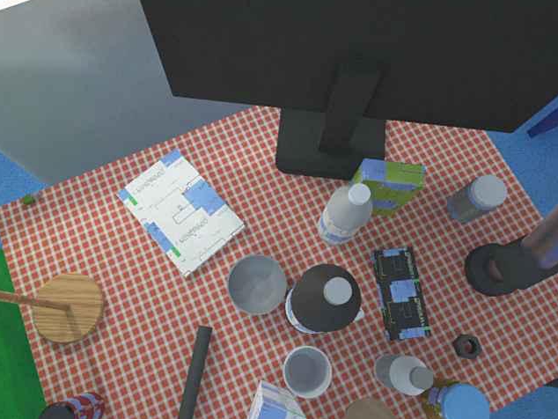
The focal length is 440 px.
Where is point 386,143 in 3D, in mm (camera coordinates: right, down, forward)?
(222, -138, 905)

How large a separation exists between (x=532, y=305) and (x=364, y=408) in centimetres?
36.6

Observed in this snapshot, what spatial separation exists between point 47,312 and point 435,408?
2.209ft

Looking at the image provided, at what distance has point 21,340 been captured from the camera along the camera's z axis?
3.108ft

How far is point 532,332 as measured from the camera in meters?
0.81

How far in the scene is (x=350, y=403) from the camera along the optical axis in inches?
29.93

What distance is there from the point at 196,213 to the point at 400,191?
375 millimetres

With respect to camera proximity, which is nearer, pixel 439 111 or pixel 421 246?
pixel 439 111

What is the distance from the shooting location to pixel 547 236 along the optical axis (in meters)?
0.61

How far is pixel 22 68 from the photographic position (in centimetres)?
80.8

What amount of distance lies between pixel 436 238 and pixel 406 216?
0.228 ft

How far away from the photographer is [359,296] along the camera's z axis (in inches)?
22.62

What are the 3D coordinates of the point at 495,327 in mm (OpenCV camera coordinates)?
(393, 214, 809)

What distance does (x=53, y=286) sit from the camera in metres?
0.78

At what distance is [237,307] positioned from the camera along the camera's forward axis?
2.516 ft

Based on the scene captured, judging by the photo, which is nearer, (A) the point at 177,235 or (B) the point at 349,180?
(A) the point at 177,235

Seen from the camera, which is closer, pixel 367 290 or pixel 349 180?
pixel 367 290

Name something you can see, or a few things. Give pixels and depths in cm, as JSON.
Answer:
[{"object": "book", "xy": [180, 211], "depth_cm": 83.0}, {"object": "bottle", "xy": [345, 214], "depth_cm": 67.9}]
